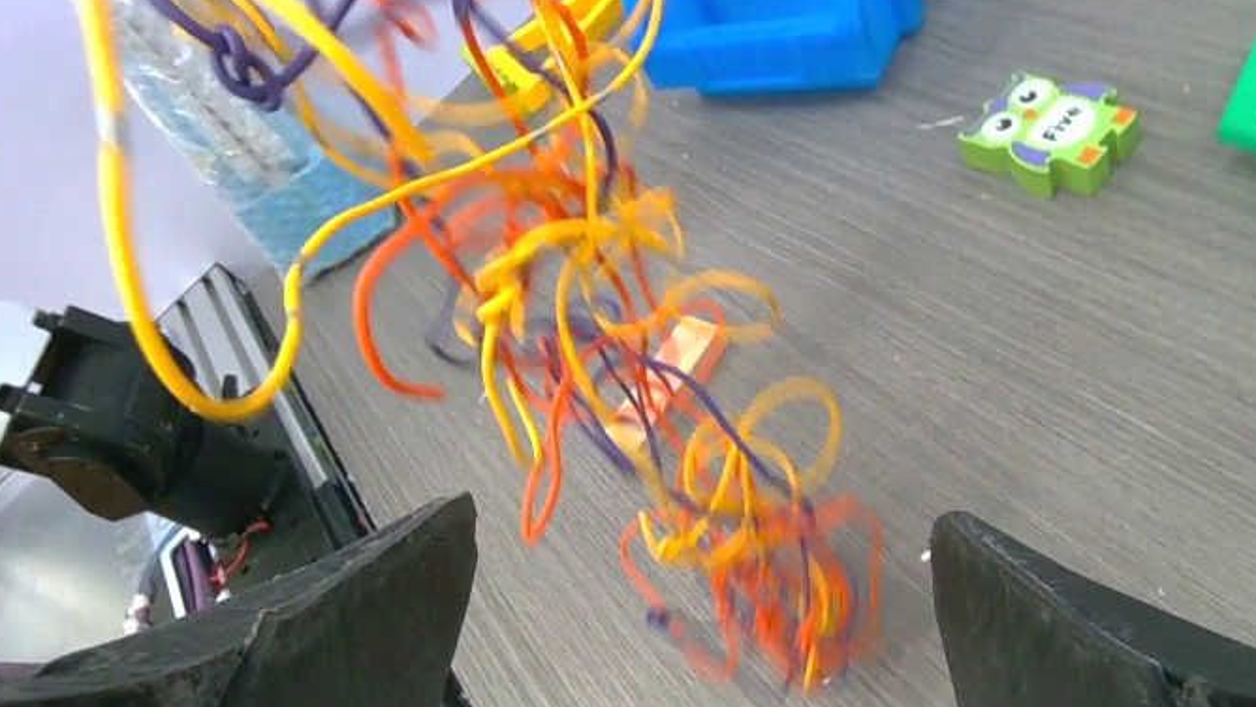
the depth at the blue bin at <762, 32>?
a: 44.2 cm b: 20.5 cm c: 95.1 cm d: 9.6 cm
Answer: a
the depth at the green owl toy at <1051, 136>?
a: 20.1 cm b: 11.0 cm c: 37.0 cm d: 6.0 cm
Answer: c
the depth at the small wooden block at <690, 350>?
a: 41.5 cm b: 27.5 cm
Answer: a
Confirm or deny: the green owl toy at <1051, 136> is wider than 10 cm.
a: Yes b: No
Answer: b
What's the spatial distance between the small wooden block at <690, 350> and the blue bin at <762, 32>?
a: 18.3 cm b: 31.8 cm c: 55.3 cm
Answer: a
